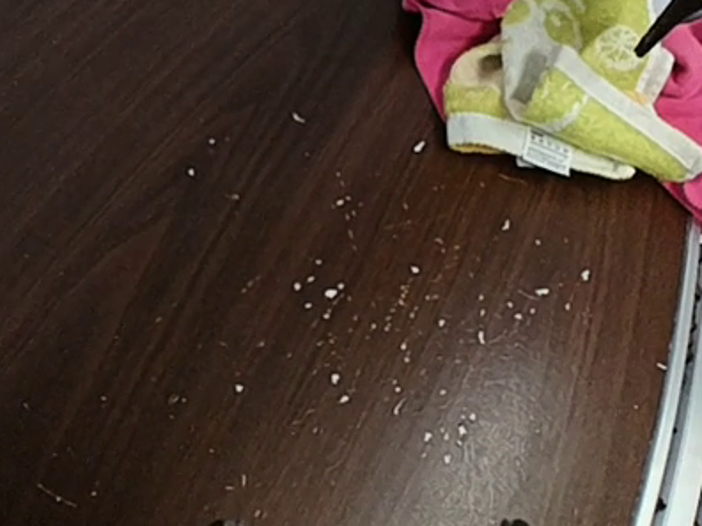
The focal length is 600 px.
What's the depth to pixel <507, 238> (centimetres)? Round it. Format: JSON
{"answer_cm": 31}
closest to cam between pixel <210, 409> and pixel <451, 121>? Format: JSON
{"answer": "pixel <210, 409>"}
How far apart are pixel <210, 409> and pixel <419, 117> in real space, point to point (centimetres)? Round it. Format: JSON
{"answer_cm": 20}
